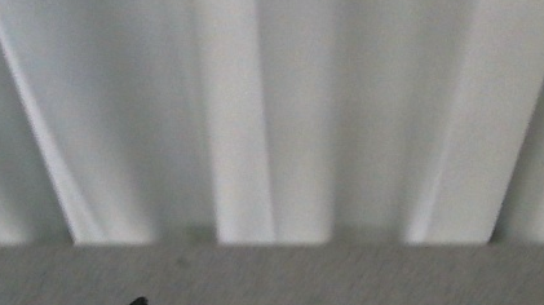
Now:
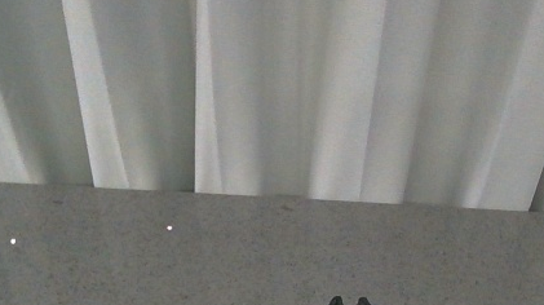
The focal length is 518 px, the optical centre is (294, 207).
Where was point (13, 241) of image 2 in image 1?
out of view
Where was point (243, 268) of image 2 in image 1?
out of view
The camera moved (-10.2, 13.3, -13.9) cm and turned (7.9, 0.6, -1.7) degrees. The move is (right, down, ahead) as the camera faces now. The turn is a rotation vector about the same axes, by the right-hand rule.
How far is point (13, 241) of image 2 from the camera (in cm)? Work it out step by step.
In image 1: out of view, so can't triangulate
Estimated depth ≈ 58.1 cm
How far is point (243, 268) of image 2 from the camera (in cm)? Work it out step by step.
In image 1: out of view, so can't triangulate
Estimated depth ≈ 55.4 cm
